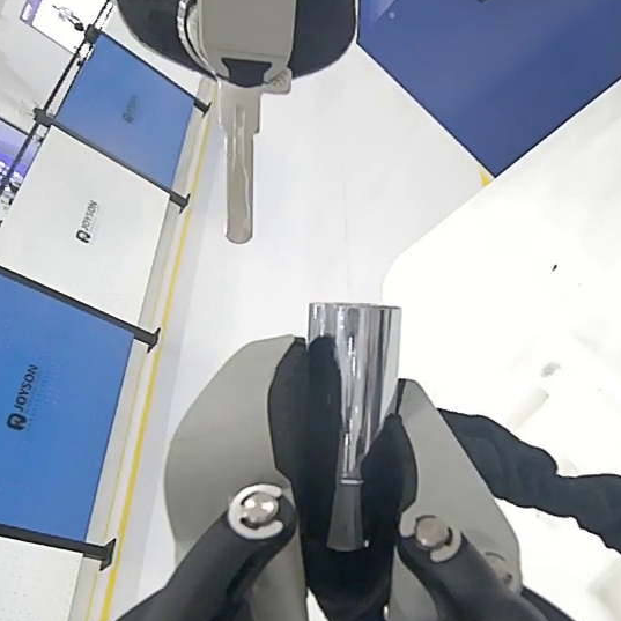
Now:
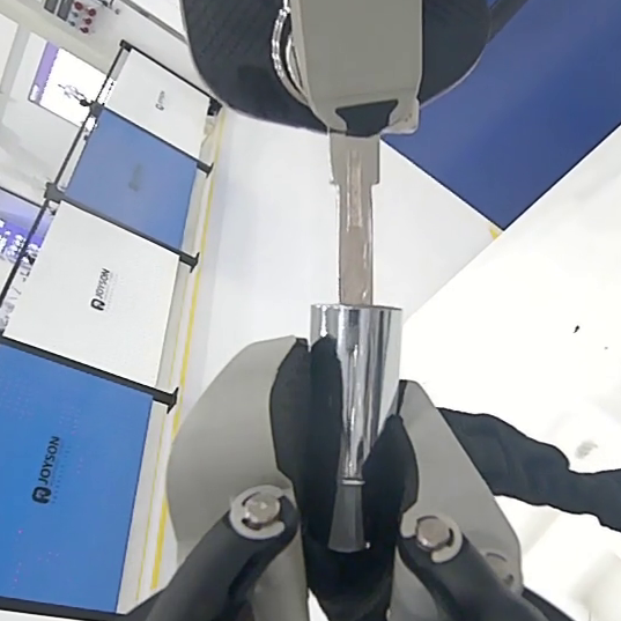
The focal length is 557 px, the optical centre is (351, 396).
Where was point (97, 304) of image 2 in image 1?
[83, 236]
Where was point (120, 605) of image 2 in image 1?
[90, 534]
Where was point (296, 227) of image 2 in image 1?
[290, 175]
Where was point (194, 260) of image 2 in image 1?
[185, 201]
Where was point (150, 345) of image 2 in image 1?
[134, 282]
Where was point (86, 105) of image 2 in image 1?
[81, 30]
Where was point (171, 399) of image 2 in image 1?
[152, 339]
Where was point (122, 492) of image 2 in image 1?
[95, 427]
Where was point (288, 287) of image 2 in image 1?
[277, 236]
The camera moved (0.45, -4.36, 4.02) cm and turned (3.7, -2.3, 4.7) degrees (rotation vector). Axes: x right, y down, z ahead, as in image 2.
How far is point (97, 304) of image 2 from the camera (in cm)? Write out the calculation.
Same point in image 1: (83, 236)
Lens distortion: small
With the camera's turn undone = (83, 236) rotated by (-3.7, 2.3, -4.7) degrees = (103, 297)
Shift in y = 297 − 304 = -7 px, too small to triangulate
Estimated depth ≈ 380.3 cm
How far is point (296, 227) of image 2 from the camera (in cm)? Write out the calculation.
Same point in image 1: (290, 175)
Lens distortion: small
With the camera's turn undone = (290, 175) rotated by (-3.7, 2.3, -4.7) degrees = (298, 221)
Shift in y = 221 − 227 = -6 px, too small to triangulate
Estimated depth ≈ 298.4 cm
